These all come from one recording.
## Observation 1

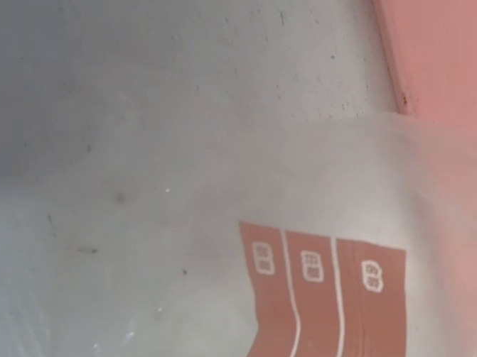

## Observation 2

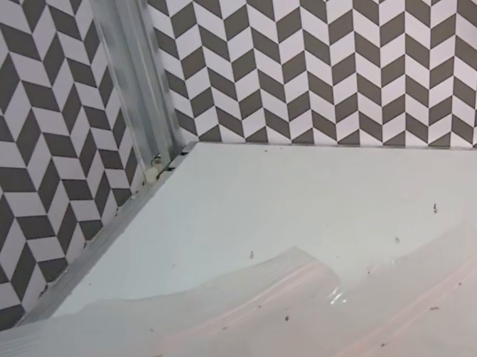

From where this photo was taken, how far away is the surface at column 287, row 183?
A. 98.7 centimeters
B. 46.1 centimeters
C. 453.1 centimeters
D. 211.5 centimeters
B. 46.1 centimeters
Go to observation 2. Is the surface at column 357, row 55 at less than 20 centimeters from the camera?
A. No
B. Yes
A. No
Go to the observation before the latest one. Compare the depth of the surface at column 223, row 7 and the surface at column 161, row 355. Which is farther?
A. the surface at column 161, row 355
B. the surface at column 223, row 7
A. the surface at column 161, row 355
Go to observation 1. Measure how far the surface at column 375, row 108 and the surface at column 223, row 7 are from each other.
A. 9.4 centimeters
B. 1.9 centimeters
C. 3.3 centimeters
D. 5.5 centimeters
D. 5.5 centimeters
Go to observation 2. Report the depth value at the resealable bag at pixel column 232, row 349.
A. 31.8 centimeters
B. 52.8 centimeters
A. 31.8 centimeters
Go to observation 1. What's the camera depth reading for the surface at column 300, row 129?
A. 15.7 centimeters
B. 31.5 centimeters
A. 15.7 centimeters
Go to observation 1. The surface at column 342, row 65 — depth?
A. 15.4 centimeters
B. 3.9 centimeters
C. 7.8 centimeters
A. 15.4 centimeters
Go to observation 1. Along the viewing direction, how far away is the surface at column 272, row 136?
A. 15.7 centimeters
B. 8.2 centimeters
A. 15.7 centimeters
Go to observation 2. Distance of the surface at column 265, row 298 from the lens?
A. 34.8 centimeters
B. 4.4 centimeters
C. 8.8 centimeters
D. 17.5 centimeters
A. 34.8 centimeters
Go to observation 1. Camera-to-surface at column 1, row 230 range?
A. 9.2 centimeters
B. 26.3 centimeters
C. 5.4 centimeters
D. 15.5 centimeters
D. 15.5 centimeters
